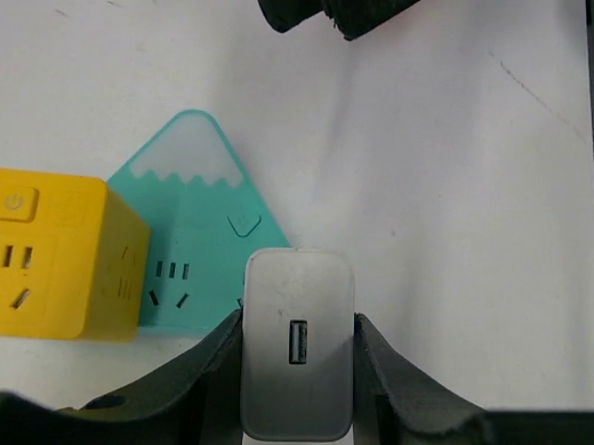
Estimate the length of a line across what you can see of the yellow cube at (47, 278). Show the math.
True span ≈ 5.7 cm
Edge pixels: (43, 337), (55, 175)
Apparent span = sqrt((55 - 43)^2 + (337 - 175)^2) = 162 px
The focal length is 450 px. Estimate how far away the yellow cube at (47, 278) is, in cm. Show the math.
Distance from the camera = focal length * true span / apparent span = 450 * 5.7 / 162 = 15.8 cm
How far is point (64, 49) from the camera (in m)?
0.303
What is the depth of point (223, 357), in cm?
10.2
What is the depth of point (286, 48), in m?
0.329
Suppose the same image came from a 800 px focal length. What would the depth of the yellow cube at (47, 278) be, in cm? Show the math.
Distance from the camera = focal length * true span / apparent span = 800 * 5.7 / 162 = 28.1 cm
